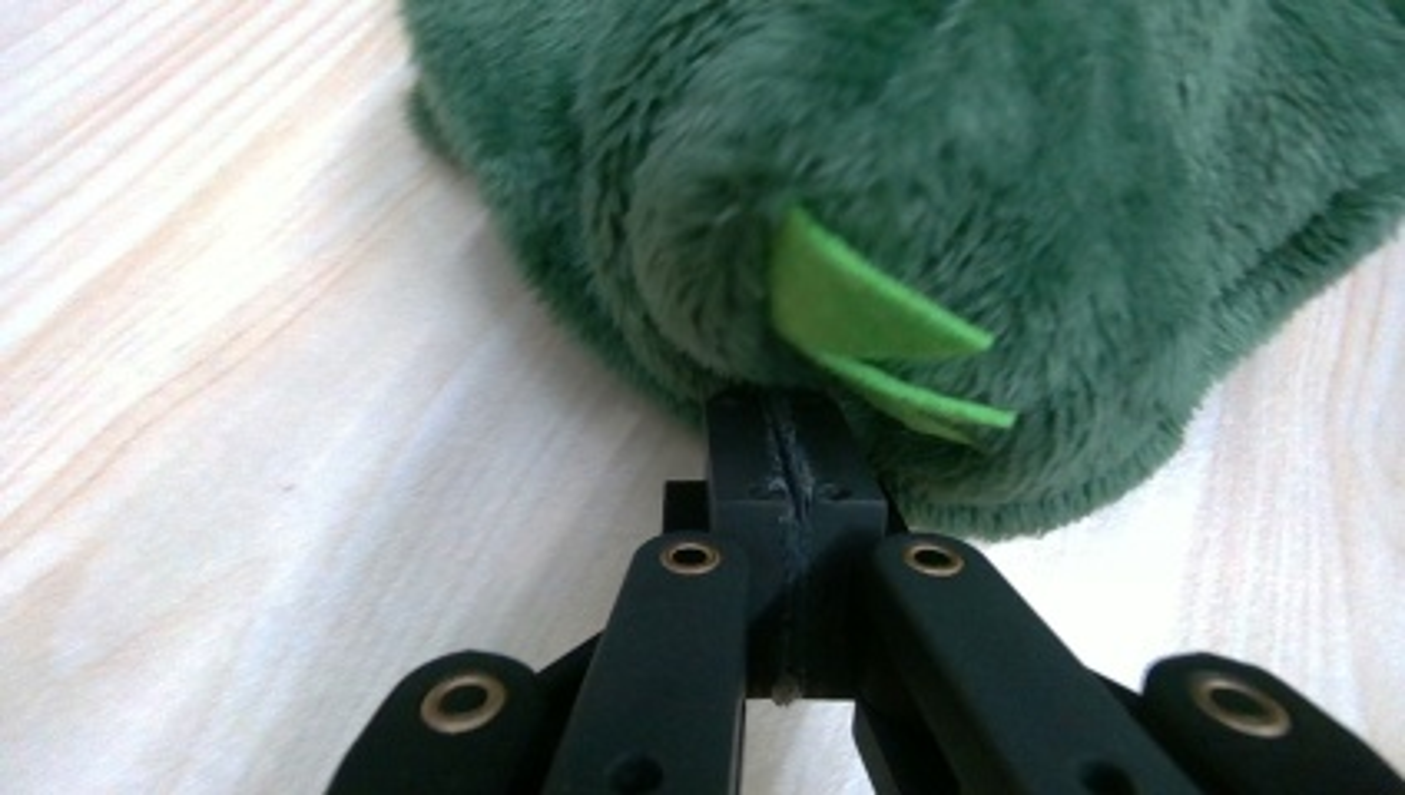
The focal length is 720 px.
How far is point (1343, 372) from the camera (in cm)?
14.1
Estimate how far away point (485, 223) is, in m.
0.133
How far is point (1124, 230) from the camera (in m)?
0.085
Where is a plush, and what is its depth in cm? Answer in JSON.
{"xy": [972, 213], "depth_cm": 8.1}
